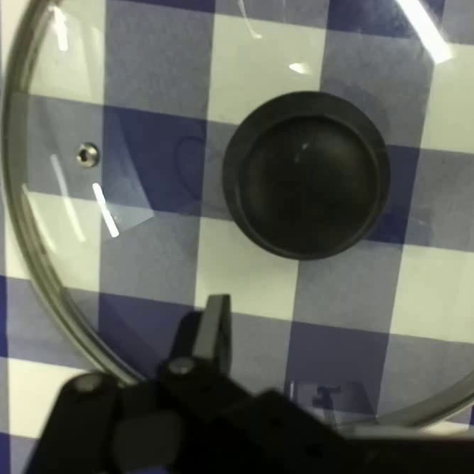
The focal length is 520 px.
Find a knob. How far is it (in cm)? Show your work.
Location: (307, 175)
Edges: (306, 91), (306, 260)
Apparent size = 260 − 91 = 169 px
True size ≈ 5.8 cm
Depth = focal length × true size ÷ apparent size = 520 × 5.8 ÷ 169 = 17.8 cm
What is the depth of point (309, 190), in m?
0.165
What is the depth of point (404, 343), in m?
0.235
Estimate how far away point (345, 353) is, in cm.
23.7
